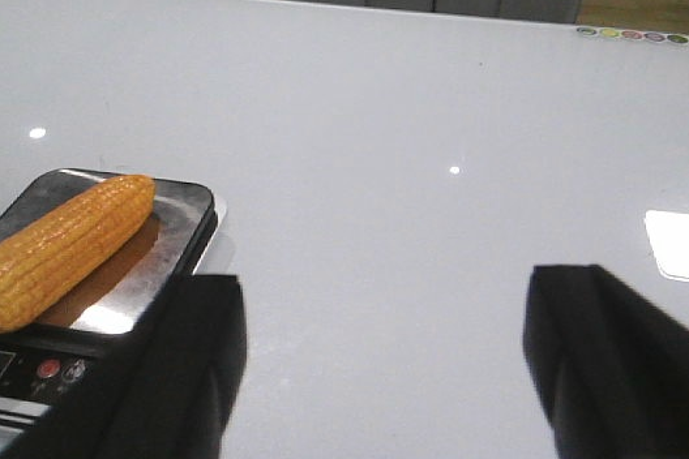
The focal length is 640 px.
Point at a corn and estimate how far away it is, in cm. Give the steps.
Pixel: (25, 274)
Opposite edges: (34, 222), (81, 279)
Size in pixels = √((81 - 34)² + (279 - 222)²) = 74 px
Real size ≈ 4.4 cm
Distance = focal length × real size / size in pixels = 640 × 4.4 / 74 = 38.1 cm
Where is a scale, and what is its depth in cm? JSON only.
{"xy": [13, 374], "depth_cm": 36.1}
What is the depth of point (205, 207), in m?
0.458
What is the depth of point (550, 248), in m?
0.494
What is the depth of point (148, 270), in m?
0.408
